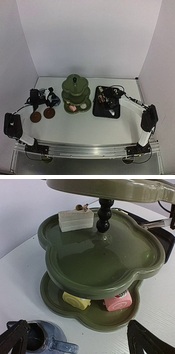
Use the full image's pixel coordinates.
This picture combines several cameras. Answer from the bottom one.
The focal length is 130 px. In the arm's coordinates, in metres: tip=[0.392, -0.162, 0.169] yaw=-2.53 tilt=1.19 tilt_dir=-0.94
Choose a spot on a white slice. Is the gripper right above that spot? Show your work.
White slice: pixel (76, 220)
Spot straight below the gripper: (82, 346)
Offset right in the picture ≈ -0.005 m
Offset up in the picture ≈ 0.200 m
Picture right, in the arm's axes = (cos(yaw), sin(yaw)) = (cos(-2.53), sin(-2.53)) = (-0.819, -0.574)
Picture up, in the arm's axes = (-sin(yaw), cos(yaw)) = (0.574, -0.819)
Move = offset right · picture right + offset up · picture up = -0.005 · (-0.819, -0.574) + 0.200 · (0.574, -0.819) = (0.119, -0.161) m
Target = tip + move = (0.392, -0.162) + (0.119, -0.161) = (0.511, -0.323) m
Length of the move = √(0.119² + (-0.161)²) = 0.200 m
Lined up (within 0.02 m)? 0.200 ≥ 0.02, so no
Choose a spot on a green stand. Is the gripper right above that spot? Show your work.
Green stand: pixel (104, 263)
Spot straight below the gripper: (82, 346)
Offset right in the picture ≈ 0.037 m
Offset up in the picture ≈ 0.102 m
Picture right, in the arm's axes = (cos(yaw), sin(yaw)) = (cos(-2.53), sin(-2.53)) = (-0.819, -0.574)
Picture up, in the arm's axes = (-sin(yaw), cos(yaw)) = (0.574, -0.819)
Move = offset right · picture right + offset up · picture up = 0.037 · (-0.819, -0.574) + 0.102 · (0.574, -0.819) = (0.028, -0.105) m
Target = tip + move = (0.392, -0.162) + (0.028, -0.105) = (0.420, -0.267) m
Length of the move = √(0.028² + (-0.105)²) = 0.109 m
Lined up (within 0.02 m)? 0.109 ≥ 0.02, so no
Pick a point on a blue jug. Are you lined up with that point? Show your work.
Blue jug: pixel (44, 341)
Spot straight below the gripper: (82, 346)
Offset right in the picture ≈ -0.054 m
Offset up in the picture ≈ -0.002 m
Picture right, in the arm's axes = (cos(yaw), sin(yaw)) = (cos(-2.53), sin(-2.53)) = (-0.819, -0.574)
Picture up, in the arm's axes = (-sin(yaw), cos(yaw)) = (0.574, -0.819)
Move = offset right · picture right + offset up · picture up = -0.054 · (-0.819, -0.574) + (-0.002) · (0.574, -0.819) = (0.043, 0.033) m
Target = tip + move = (0.392, -0.162) + (0.043, 0.033) = (0.435, -0.129) m
Length of the move = √(0.043² + 0.033²) = 0.054 m
Lined up (within 0.02 m)? 0.054 ≥ 0.02, so no
